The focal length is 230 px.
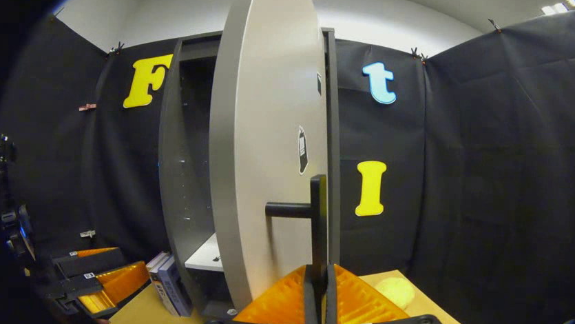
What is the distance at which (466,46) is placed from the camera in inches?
26.12

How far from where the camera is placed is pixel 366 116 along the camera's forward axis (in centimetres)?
97.0

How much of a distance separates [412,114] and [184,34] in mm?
1342

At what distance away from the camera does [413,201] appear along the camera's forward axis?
3.306 ft

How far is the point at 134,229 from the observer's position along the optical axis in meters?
0.86

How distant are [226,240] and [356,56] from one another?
1148 mm

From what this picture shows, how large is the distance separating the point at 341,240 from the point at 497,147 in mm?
860

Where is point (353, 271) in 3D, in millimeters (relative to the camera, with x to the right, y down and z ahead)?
(329, 652, 992)

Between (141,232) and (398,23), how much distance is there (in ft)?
6.87

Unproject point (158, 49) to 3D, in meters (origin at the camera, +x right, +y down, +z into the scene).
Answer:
(-0.691, -0.645, 0.866)

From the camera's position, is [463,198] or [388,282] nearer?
[388,282]

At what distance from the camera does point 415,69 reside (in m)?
1.00

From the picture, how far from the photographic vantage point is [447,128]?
2.847ft

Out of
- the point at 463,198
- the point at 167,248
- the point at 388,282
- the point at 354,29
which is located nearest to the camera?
the point at 388,282

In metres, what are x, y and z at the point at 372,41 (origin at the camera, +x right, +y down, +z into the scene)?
(0.466, -0.811, 1.047)

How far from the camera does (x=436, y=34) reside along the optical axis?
114.7cm

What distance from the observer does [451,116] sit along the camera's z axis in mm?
842

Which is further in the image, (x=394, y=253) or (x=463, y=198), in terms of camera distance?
(x=394, y=253)

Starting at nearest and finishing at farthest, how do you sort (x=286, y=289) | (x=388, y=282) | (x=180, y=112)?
1. (x=286, y=289)
2. (x=180, y=112)
3. (x=388, y=282)

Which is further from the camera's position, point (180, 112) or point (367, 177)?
point (367, 177)

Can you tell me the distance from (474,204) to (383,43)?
1.12 m

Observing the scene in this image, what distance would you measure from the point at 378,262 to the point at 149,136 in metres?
1.35

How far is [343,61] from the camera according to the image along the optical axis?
0.96 m
